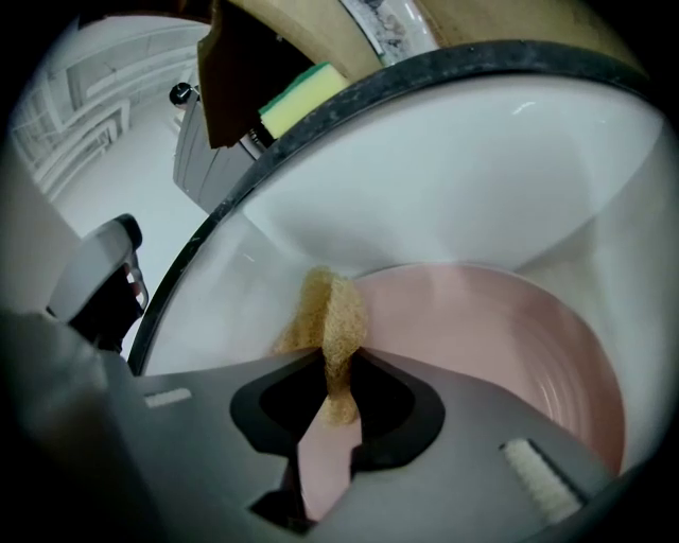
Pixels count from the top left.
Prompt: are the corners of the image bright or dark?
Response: they're dark, with heavy black shading around the edges of the wide-angle view.

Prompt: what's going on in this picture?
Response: a gray and black gripper is holding a tan spongy piece over a white basin with a round pink dish in it, and a yellow and green sponge sits by the rim.

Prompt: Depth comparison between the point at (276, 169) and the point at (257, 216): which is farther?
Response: the point at (257, 216)

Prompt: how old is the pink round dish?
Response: can't tell how old it is just from the photo.

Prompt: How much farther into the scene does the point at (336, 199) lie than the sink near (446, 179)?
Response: about 41 mm

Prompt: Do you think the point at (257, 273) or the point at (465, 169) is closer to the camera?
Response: the point at (465, 169)

